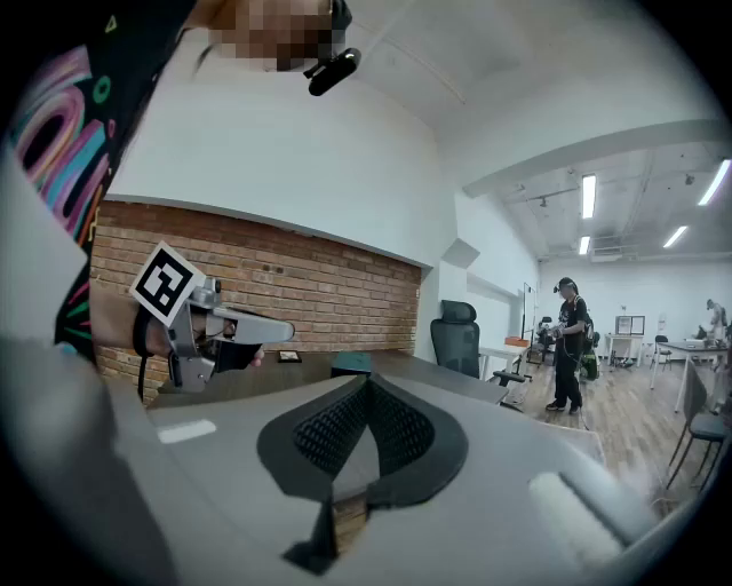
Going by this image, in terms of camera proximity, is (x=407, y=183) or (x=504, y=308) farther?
(x=504, y=308)

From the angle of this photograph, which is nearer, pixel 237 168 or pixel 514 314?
pixel 237 168

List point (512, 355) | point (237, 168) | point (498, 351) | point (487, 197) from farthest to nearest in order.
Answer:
point (487, 197) → point (498, 351) → point (512, 355) → point (237, 168)

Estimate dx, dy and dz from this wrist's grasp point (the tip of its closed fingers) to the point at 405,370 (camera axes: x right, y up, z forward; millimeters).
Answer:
(194, -354, 730)

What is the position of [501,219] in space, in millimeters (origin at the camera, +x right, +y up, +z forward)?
(2018, 1103, 2143)

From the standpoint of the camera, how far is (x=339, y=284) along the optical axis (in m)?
1.043

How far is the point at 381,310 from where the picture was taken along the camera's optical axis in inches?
47.11

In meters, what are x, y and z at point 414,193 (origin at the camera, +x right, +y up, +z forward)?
(0.350, 0.750, 1.204)

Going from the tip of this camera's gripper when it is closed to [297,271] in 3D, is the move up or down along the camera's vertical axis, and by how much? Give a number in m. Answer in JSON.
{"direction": "up", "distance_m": 0.163}

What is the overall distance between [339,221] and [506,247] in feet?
8.367

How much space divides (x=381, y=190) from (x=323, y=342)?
103.8cm

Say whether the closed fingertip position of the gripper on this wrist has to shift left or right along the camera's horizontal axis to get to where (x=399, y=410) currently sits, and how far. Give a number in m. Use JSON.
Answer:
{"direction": "right", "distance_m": 0.022}

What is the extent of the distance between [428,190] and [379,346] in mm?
1309

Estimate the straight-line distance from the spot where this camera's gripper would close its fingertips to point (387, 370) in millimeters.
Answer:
793

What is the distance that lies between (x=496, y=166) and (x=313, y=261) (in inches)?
58.65

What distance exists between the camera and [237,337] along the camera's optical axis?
0.169 m

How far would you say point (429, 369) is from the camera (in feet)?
2.885

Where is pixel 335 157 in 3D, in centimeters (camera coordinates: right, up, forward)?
(-20.4, 81.9, 89.0)

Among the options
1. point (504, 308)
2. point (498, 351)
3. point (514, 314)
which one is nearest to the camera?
point (498, 351)

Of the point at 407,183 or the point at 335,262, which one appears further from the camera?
the point at 407,183

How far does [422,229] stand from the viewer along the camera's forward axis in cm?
123.2

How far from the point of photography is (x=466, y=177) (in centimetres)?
118.0

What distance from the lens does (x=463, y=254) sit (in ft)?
4.188

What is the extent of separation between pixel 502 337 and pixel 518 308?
0.924 metres

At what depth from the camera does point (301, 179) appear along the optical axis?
795mm

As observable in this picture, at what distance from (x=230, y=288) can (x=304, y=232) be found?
495 mm

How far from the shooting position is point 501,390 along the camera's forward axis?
59.5cm
